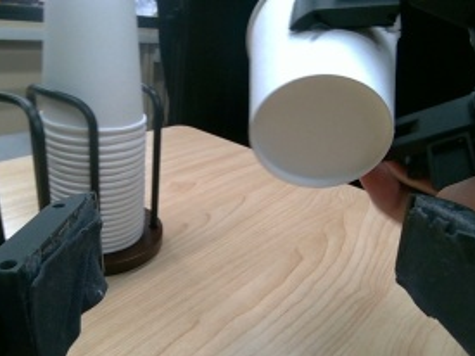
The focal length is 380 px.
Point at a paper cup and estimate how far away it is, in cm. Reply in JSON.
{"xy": [323, 71], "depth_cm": 12.7}
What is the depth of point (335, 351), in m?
0.245
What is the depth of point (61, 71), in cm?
23.2
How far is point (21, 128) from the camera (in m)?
1.518
